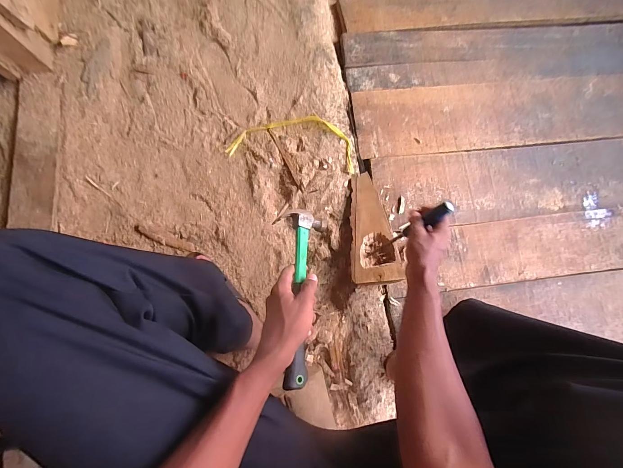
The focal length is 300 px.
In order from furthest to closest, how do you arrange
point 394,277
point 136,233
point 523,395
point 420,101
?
1. point 420,101
2. point 136,233
3. point 394,277
4. point 523,395

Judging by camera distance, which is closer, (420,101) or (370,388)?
(370,388)

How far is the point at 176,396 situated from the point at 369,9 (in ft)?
3.214

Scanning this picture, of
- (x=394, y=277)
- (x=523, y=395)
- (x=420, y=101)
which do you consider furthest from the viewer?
(x=420, y=101)

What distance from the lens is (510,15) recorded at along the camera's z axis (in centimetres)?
85.0

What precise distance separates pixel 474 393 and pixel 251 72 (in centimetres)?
83.1

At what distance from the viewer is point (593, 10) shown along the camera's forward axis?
2.803 feet

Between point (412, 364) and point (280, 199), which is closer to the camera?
point (412, 364)

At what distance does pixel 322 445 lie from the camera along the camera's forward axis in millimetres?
371

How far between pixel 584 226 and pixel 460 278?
34.9 cm

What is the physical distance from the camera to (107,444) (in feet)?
0.943

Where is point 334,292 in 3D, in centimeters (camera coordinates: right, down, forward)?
(5.5, 13.7, 71.2)

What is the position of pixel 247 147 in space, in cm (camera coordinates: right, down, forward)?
(-16.1, -21.7, 75.1)

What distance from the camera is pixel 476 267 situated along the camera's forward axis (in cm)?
71.3

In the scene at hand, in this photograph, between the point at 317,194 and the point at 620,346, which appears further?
the point at 317,194

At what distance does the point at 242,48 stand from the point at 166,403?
829mm

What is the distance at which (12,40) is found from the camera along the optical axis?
652mm

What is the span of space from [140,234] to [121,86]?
39.2 cm

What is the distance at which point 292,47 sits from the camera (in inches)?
31.24

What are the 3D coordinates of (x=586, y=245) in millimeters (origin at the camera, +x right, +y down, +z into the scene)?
(669, 27, 731)

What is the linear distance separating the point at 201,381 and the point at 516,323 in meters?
0.450

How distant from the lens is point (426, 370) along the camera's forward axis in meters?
0.350

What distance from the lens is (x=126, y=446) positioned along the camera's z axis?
0.962ft
